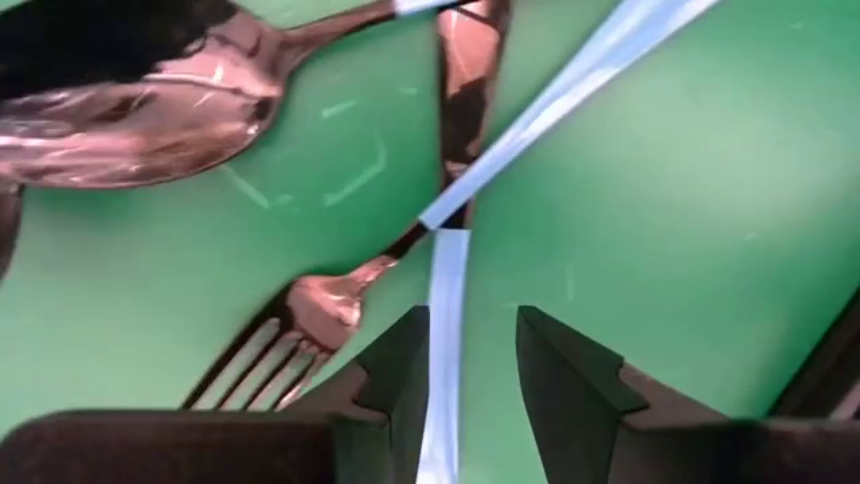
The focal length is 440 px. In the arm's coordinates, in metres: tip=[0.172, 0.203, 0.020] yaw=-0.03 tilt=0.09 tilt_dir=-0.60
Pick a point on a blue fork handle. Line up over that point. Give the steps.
Blue fork handle: at (444, 338)
Spot straight below the gripper: (463, 278)
Error right in the picture: about -0.005 m
Error up in the picture: about -0.019 m
Picture right, in the arm's axes = (cos(yaw), sin(yaw)) = (cos(-0.03), sin(-0.03)) = (1.000, -0.030)
Picture up, in the arm's axes = (-sin(yaw), cos(yaw)) = (0.030, 1.000)
Move = error right * picture right + error up * picture up = -0.005 * (1.000, -0.030) + (-0.019) * (0.030, 1.000) = (-0.006, -0.019) m
Goal = tip + move = (0.172, 0.203) + (-0.006, -0.019) = (0.166, 0.184) m
Length of the move = sqrt((-0.006)^2 + (-0.019)^2) = 0.01992 m
Lined up before the move (within 0.02 m)? 0.01992 < 0.02, so yes
